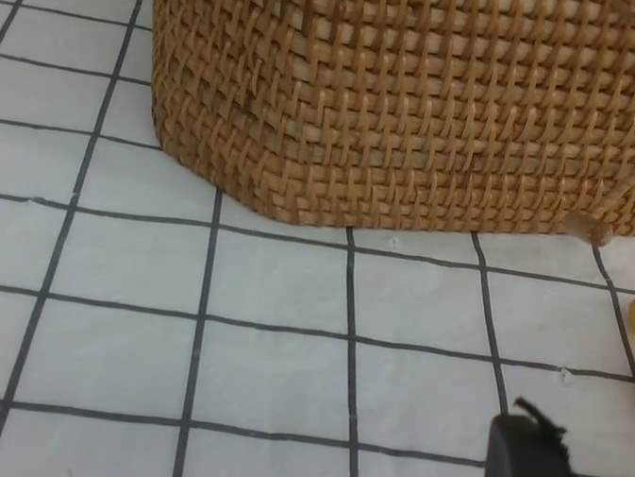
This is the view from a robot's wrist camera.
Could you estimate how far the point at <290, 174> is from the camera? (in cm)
27.3
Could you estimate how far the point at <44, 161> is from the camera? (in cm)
28.6
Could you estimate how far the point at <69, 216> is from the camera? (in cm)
27.1
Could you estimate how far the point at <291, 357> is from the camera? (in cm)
25.0
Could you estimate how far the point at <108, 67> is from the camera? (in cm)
33.1
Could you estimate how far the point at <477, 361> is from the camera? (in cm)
26.5
